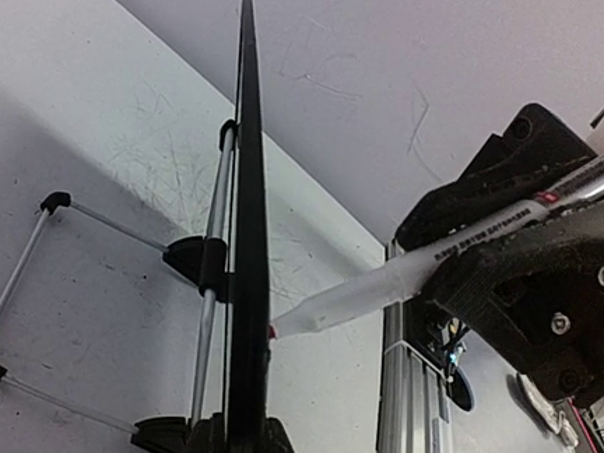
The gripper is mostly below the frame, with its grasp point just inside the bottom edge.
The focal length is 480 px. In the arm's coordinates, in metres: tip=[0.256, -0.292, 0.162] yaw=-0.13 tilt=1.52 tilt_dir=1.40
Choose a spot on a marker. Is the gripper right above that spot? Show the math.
Marker: at (401, 277)
Where the gripper would land: below the image
Error right in the image: about 0.010 m
Error up in the image: about 0.021 m
Image right, in the arm's axes = (cos(yaw), sin(yaw)) = (cos(-0.13), sin(-0.13)) = (0.992, -0.130)
Image up, in the arm's axes = (-sin(yaw), cos(yaw)) = (0.130, 0.992)
Move = error right * image right + error up * image up = 0.010 * (0.992, -0.130) + 0.021 * (0.130, 0.992) = (0.013, 0.020) m
Target = tip + move = (0.256, -0.292) + (0.013, 0.020) = (0.269, -0.272) m
Distance to move = sqrt(0.013^2 + 0.020^2) = 0.024 m
Lined up (within 0.02 m)? 0.024 >= 0.02, so no
